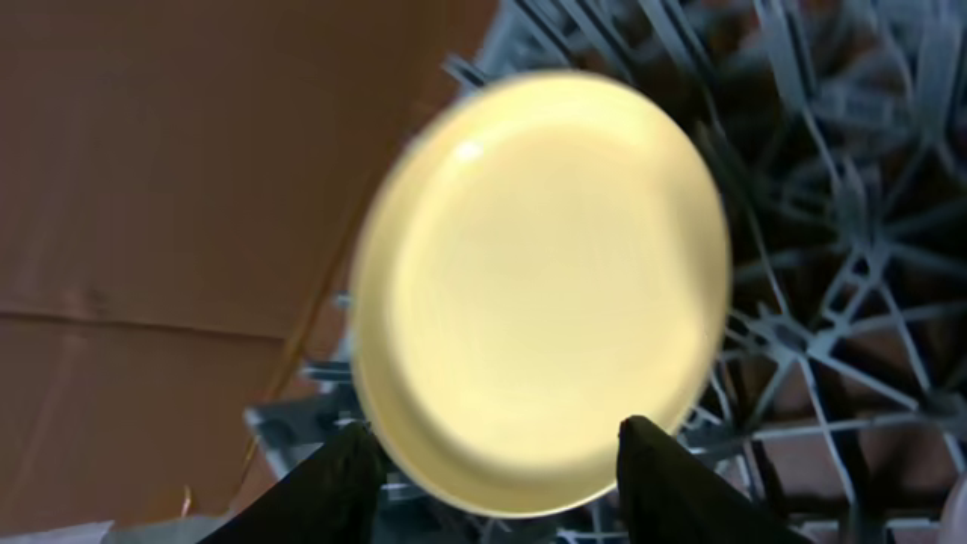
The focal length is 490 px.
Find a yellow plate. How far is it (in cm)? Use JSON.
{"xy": [541, 266], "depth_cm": 23.6}
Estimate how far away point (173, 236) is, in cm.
38.2
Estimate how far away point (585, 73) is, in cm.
32.0
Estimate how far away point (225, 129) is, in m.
0.37
